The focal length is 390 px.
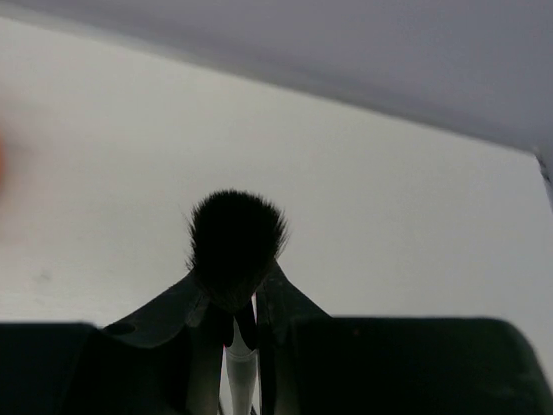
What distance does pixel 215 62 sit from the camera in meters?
0.523

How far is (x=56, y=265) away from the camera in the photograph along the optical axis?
1.170ft

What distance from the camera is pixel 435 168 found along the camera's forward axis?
63.3 centimetres

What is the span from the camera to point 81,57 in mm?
441

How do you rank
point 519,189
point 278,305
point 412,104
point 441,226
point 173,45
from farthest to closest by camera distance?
point 519,189 > point 412,104 > point 441,226 > point 173,45 > point 278,305

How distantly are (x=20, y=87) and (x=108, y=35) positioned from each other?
13.0 centimetres

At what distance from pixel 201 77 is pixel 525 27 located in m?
0.413

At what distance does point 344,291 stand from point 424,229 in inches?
6.94

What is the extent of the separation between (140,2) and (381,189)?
1.293 ft

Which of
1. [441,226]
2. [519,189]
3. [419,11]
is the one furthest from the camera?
[519,189]

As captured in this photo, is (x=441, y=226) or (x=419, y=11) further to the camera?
(x=441, y=226)

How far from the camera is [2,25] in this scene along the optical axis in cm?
41.3

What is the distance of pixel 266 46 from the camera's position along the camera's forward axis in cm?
52.2

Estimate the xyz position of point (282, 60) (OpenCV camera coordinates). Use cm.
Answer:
(0.8, -20.5, 54.6)

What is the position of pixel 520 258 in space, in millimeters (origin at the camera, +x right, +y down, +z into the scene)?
(393, 82, 642)

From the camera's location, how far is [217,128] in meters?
0.486

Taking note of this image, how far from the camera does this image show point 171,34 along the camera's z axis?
0.499 m

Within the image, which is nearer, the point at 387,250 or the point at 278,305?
the point at 278,305

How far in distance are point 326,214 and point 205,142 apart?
17.9cm

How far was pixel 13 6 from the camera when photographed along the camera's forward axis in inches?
17.09

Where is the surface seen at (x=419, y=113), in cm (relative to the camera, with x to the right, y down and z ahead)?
(24.0, -15.8, 66.8)

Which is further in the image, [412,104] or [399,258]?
[412,104]

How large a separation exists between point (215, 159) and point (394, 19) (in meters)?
0.277
